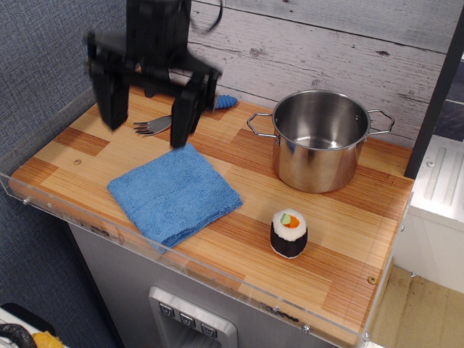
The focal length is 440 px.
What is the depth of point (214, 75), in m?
0.296
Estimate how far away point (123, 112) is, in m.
0.354
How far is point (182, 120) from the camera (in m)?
0.314
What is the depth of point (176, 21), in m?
0.295
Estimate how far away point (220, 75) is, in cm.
29.9
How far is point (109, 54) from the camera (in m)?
0.321
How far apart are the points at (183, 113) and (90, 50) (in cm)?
8.2
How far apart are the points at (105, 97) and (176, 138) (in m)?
0.060
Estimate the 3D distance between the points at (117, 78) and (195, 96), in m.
0.064
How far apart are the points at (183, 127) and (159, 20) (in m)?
0.076
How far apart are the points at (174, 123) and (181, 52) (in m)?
0.051
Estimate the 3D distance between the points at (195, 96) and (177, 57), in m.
0.032
